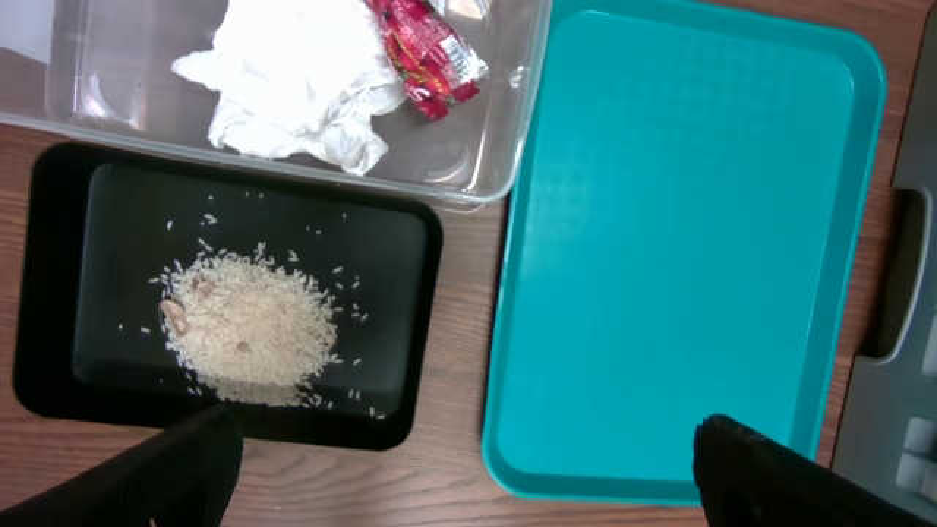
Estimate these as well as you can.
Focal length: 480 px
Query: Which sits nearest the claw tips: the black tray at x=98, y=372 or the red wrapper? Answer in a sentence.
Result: It's the red wrapper.
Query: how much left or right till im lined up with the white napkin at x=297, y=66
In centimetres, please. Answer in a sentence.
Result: That's 12.1 centimetres left.
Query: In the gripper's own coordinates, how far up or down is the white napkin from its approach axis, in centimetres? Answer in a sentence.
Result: Jog 5.1 centimetres up.
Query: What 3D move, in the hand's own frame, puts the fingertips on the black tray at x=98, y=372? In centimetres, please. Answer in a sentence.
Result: You'd move 28.5 centimetres left, 16.0 centimetres down and 21.5 centimetres forward.
